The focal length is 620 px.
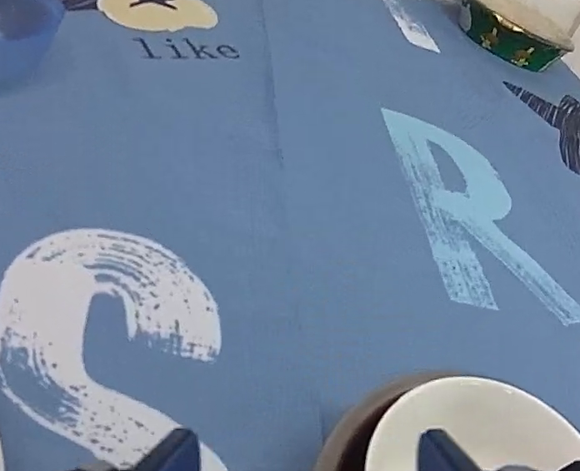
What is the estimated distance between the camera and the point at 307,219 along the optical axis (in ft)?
1.163

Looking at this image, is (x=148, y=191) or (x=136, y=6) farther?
(x=136, y=6)

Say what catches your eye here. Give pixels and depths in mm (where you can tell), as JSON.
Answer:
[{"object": "green patterned bowl", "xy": [516, 28], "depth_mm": 672}, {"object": "small white dish", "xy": [481, 444]}, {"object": "blue printed tablecloth", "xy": [274, 203], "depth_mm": 357}]

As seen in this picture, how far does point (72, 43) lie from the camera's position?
423mm

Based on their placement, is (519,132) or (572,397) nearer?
(572,397)

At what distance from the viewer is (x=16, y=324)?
0.804 ft

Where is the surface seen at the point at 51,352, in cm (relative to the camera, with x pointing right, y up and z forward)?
(-9.9, -4.7, 24.1)

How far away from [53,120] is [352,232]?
0.191 m

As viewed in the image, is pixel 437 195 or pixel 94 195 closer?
pixel 94 195

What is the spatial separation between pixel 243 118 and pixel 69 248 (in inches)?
6.63

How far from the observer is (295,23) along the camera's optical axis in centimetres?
56.6

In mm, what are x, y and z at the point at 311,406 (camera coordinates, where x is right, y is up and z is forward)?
(9, -74, 262)

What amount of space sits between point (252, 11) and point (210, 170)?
0.260 meters

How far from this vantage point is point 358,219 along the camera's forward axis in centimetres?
36.9

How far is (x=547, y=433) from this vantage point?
209 millimetres

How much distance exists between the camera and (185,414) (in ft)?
0.791

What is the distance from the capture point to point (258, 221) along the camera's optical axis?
0.341m

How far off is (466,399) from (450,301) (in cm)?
13.7
